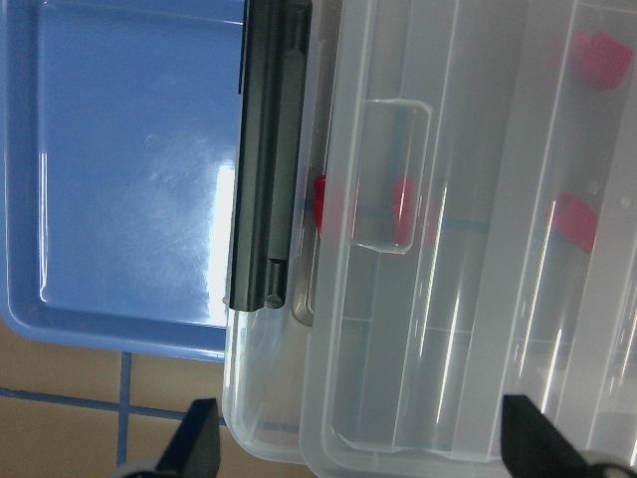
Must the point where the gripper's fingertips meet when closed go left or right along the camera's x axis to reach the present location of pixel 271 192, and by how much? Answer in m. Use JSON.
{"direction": "left", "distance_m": 0.041}

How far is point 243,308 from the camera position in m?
0.267

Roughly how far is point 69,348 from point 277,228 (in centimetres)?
32.3

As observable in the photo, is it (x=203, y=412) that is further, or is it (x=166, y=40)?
(x=166, y=40)

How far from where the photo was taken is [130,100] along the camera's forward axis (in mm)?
414

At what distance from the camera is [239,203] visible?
25.9cm

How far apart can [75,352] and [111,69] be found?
277 mm

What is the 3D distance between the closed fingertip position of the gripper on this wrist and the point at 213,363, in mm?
335

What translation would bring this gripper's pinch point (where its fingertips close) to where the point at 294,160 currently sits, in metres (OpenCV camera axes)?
(-0.028, -0.102, 0.098)

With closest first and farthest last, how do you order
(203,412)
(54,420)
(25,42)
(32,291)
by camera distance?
(203,412) → (25,42) → (32,291) → (54,420)

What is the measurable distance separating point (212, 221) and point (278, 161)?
19.7 cm

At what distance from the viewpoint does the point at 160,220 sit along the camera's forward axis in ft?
1.432

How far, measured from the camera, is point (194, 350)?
43.8 cm

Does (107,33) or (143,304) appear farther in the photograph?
(143,304)

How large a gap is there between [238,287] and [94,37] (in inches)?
11.39

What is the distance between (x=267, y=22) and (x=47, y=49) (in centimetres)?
27.8

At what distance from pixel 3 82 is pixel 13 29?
1.76 inches

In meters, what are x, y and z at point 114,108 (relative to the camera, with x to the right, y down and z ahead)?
(-0.186, -0.120, 0.416)

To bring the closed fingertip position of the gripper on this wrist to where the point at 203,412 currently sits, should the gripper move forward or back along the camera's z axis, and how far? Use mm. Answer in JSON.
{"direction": "back", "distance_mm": 27}

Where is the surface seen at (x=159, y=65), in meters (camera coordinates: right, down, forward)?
(-0.143, -0.155, 0.408)

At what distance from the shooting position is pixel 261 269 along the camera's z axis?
268 mm

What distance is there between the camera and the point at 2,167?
0.401 m

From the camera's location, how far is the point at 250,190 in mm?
256

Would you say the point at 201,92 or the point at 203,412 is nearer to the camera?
the point at 203,412

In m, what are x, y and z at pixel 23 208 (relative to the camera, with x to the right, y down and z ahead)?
(-0.273, -0.030, 0.422)

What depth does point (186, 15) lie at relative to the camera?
1.305 feet

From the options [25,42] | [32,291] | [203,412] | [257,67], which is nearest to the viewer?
[203,412]
